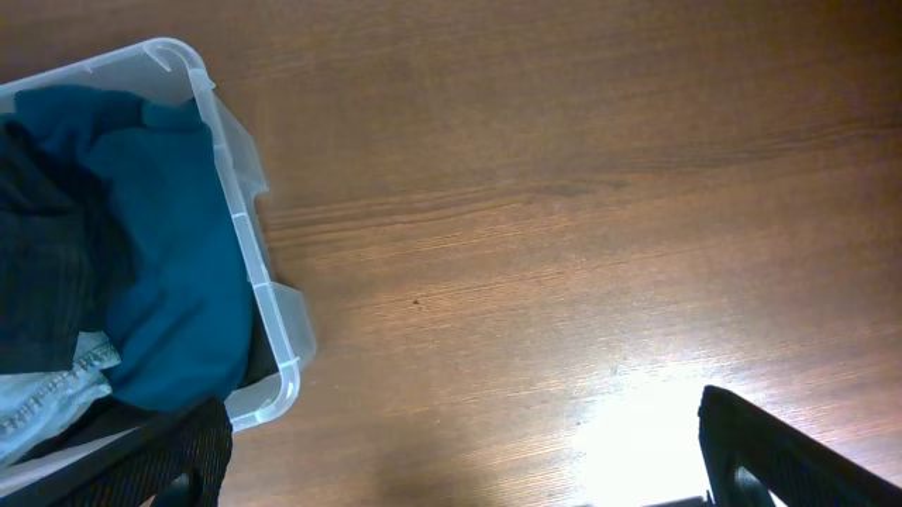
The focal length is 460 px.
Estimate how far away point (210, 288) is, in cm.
32.3
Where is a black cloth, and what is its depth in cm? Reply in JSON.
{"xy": [66, 268], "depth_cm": 30.7}
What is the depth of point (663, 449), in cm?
43.8
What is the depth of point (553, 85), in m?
0.465
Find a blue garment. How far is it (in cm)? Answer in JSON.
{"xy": [176, 328], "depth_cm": 32.7}
